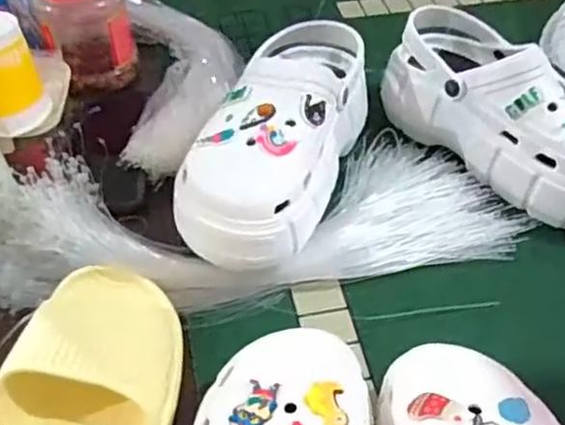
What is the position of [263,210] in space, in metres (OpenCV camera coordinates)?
(-0.014, -0.002, 0.457)

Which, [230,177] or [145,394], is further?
[230,177]

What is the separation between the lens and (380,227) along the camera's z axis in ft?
1.785

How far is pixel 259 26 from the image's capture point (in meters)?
0.785

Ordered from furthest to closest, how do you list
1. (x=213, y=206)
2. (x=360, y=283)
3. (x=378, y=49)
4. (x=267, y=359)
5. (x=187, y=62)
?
(x=378, y=49) → (x=187, y=62) → (x=360, y=283) → (x=213, y=206) → (x=267, y=359)

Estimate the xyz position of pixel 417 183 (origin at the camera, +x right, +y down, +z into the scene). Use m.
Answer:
(0.118, -0.025, 0.569)

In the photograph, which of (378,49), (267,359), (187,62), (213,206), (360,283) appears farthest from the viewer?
(378,49)

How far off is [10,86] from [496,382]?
0.435m

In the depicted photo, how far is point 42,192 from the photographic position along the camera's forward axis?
51.9 centimetres

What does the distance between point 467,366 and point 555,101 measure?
255mm

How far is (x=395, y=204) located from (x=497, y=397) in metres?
0.227

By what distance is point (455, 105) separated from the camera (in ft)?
1.898

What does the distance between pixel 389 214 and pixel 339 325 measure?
0.374 feet

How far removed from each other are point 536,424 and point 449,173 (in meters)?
0.269

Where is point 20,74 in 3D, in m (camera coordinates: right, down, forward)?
(-0.219, -0.116, 0.545)

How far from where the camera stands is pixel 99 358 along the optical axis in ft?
1.359

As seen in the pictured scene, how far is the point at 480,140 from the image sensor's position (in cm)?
57.1

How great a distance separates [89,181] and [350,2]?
43.5cm

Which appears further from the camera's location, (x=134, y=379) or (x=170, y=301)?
(x=170, y=301)

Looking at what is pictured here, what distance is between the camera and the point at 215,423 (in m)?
0.371

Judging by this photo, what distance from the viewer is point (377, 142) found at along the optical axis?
0.625 m

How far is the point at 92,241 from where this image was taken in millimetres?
502

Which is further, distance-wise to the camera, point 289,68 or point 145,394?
point 289,68
